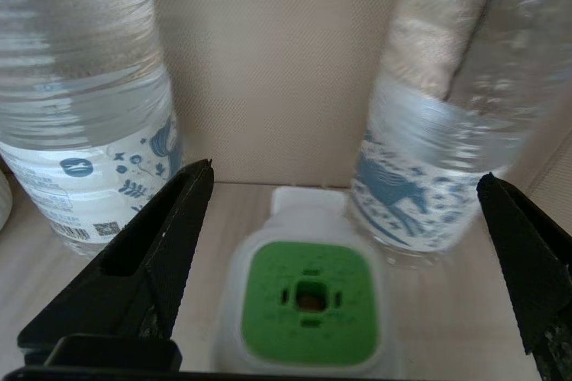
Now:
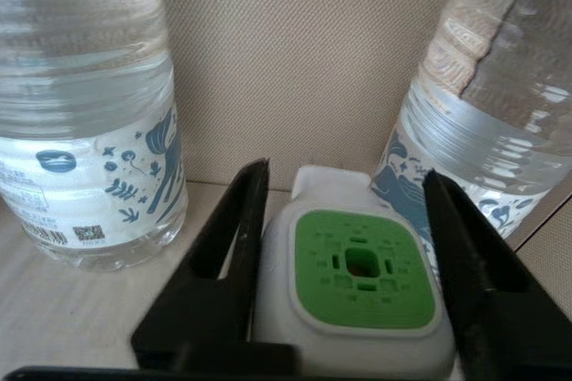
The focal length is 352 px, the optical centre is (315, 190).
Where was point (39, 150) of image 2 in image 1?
[62, 159]
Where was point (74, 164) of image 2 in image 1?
[91, 169]
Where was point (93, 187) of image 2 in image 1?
[108, 188]
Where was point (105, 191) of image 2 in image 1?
[119, 191]
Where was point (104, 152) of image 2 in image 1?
[115, 158]
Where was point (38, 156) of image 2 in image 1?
[61, 164]
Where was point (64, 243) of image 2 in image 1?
[87, 239]
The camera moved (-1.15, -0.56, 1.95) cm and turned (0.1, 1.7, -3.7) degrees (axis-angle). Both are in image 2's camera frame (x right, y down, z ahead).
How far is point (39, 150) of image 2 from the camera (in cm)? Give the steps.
Match in image 1: (62, 159)
Lens distortion: small
With the camera's turn undone = (62, 159) rotated by (-0.1, -1.7, 3.7) degrees = (48, 142)
Shift in x = 48 - 39 = 9 px, too small to triangulate
Depth ≈ 10.9 cm
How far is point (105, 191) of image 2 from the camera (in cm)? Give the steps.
Match in image 1: (119, 191)
Lens distortion: small
With the camera's turn undone = (119, 191) rotated by (-0.1, -1.7, 3.7) degrees = (105, 178)
Shift in y = 178 - 191 = -13 px
Pixels from centre = 178 - 190 = -12 px
Depth = (focal length * move down - pixels from centre * move ahead) / shift = (352 * (-0.56) - (-12) * 1.95) / (-13) = (-197.12 - (-23.4)) / (-13) = -173.72 / (-13) = 13.4 cm
